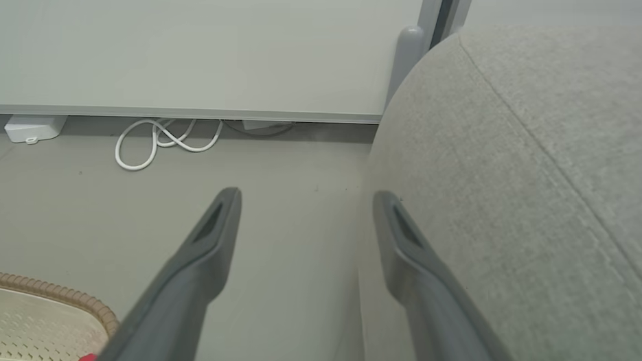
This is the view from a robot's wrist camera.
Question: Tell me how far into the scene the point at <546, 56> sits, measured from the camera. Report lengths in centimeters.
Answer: 18.1

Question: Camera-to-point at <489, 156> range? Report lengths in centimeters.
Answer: 15.4

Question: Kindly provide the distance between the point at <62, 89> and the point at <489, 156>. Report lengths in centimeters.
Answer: 70.5

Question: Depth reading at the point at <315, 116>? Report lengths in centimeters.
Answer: 63.2

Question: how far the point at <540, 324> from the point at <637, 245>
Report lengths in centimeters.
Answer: 3.6

